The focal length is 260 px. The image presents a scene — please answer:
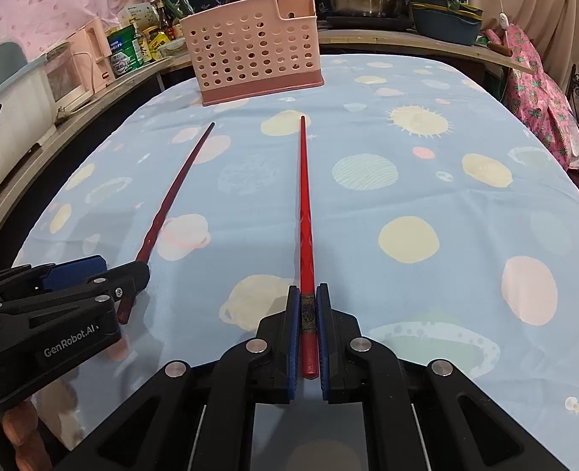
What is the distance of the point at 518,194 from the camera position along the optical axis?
0.143m

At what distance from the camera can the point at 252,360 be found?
69mm

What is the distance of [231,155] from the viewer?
231 millimetres

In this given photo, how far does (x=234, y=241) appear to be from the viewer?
164mm

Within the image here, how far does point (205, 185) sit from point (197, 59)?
0.235 metres

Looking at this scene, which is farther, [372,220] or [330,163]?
[330,163]

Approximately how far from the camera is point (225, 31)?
0.263m

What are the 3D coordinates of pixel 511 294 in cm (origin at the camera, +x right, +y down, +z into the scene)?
(12.0, 3.3, 10.2)

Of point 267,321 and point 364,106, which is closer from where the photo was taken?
point 267,321

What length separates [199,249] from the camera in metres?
0.164

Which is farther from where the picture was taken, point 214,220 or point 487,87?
point 487,87

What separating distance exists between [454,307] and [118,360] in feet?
0.618

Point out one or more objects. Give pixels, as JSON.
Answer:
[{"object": "pink appliance", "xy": [83, 68]}, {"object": "blue basin", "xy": [447, 21]}]

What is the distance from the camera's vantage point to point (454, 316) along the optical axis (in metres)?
0.105

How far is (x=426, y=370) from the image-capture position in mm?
60

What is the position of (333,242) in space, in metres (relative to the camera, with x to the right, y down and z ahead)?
(0.025, 0.004, 0.149)

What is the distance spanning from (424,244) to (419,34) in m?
0.848

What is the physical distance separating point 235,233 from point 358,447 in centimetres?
13.9
